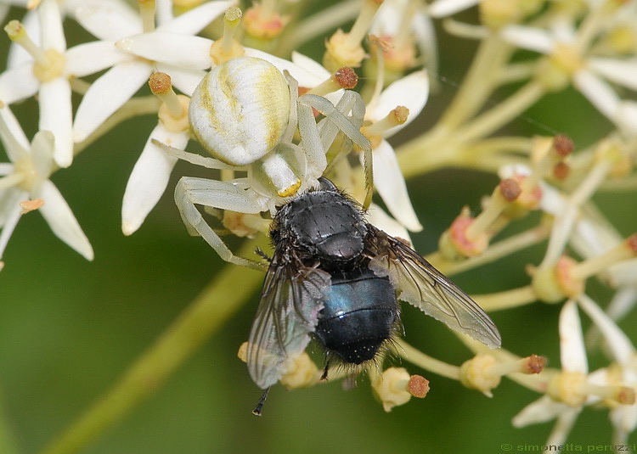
The white crab spider: how wide (centimetres)? -> 1.2 cm
Please work out how wide the black fly is. I need it in centimetres. -> 1.2 cm
